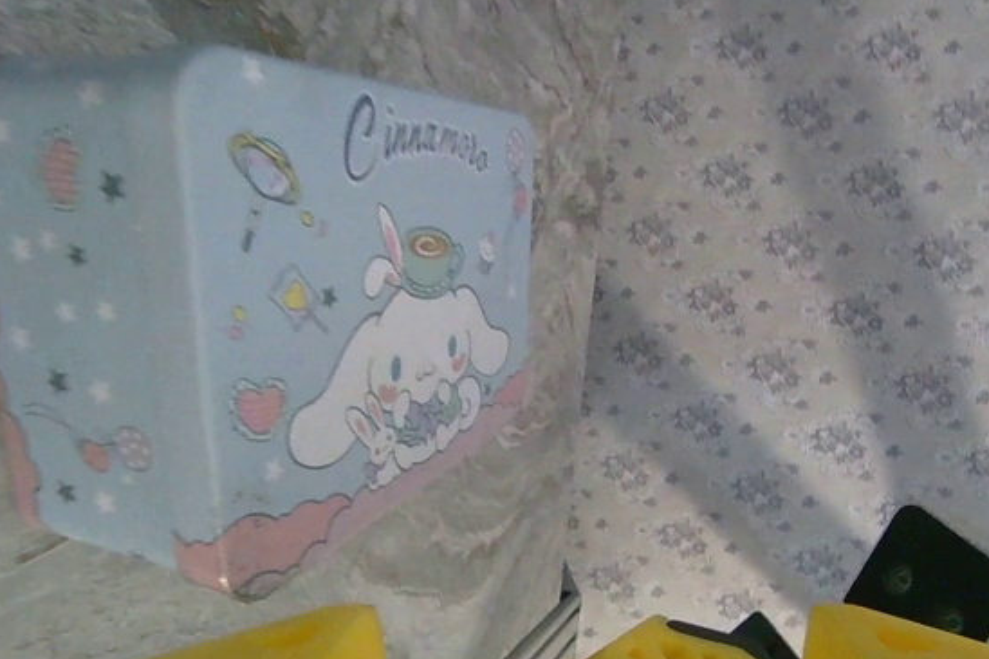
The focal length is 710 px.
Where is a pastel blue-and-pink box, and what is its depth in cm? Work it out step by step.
Location: (262, 259)
Edges: (265, 58), (265, 593)
Span in the image = 593 - 58 = 535 px
Physical span ≈ 12.6 cm
Depth = focal length · physical span / span in the image = 710 · 12.6 / 535 = 16.7 cm
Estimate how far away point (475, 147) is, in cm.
24.6
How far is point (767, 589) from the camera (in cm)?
67.0
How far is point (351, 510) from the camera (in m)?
0.208
